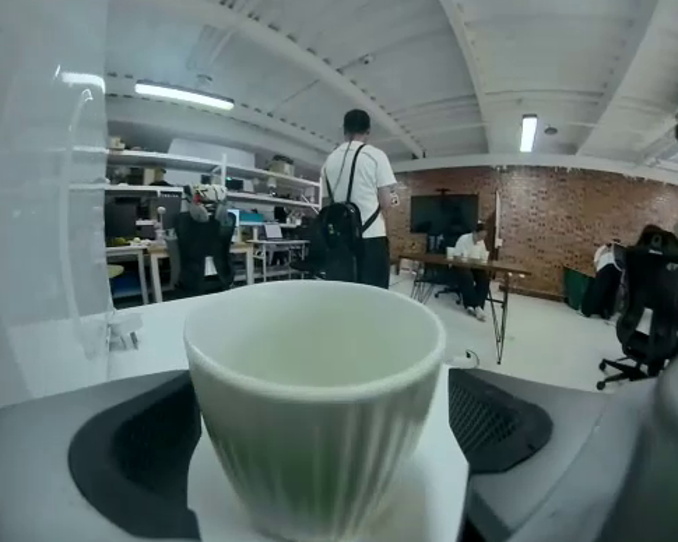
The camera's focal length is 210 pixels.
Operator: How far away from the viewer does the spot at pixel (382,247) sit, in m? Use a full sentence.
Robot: From the viewpoint of this photo, the spot at pixel (382,247) is 1.234 meters away.
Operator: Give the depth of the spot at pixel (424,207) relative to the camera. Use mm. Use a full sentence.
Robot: From the viewpoint of this photo, the spot at pixel (424,207) is 4000 millimeters away.
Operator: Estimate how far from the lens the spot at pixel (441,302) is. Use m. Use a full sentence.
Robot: The camera sees the spot at pixel (441,302) at a depth of 3.230 meters.
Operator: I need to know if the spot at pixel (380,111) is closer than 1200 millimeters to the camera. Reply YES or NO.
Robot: NO
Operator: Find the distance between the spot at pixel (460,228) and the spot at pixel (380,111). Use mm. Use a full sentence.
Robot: The spot at pixel (380,111) lies at a distance from the spot at pixel (460,228) of about 2493 millimeters.
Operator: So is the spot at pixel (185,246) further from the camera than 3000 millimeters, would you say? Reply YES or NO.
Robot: NO
